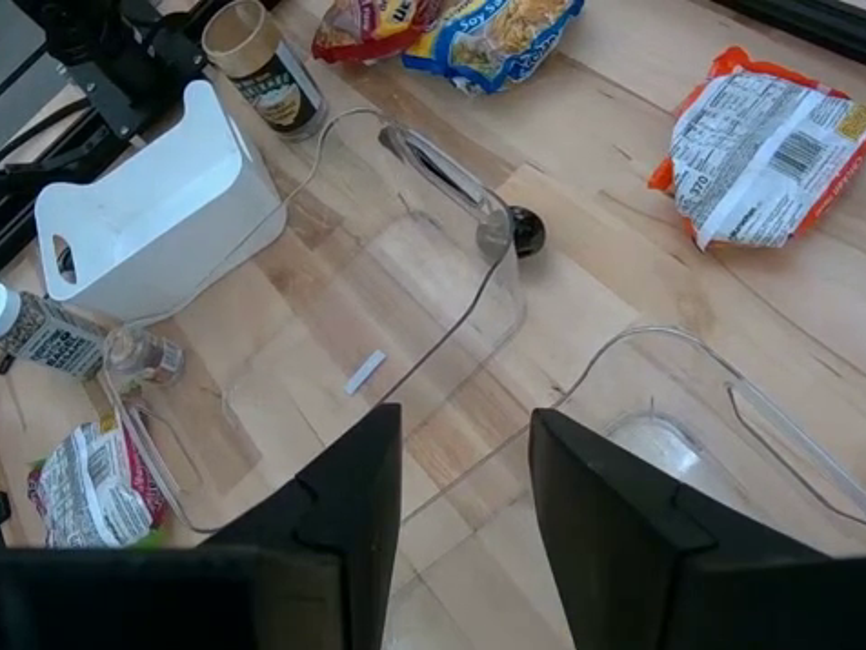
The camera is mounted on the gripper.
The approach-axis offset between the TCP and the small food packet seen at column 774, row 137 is 28.2 centimeters.
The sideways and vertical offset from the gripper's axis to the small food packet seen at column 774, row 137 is 20.9 centimeters to the right and 4.1 centimeters up.
